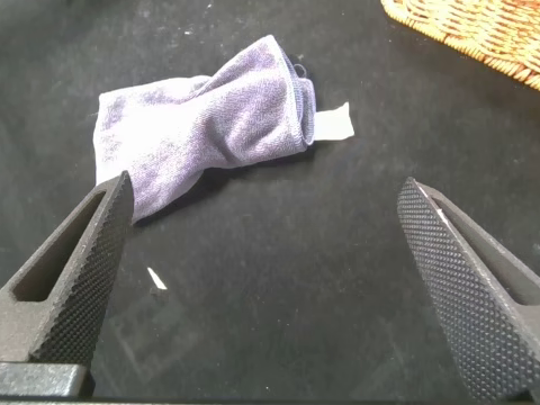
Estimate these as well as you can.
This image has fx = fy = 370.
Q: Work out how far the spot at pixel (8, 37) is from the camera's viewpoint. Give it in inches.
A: Estimated at 15.2 in.
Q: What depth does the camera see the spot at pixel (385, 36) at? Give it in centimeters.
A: 29.7 cm or so.
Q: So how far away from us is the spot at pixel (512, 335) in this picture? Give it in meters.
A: Depth: 0.071 m.
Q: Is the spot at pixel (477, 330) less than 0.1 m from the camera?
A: Yes
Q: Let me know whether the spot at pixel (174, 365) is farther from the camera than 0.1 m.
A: Yes
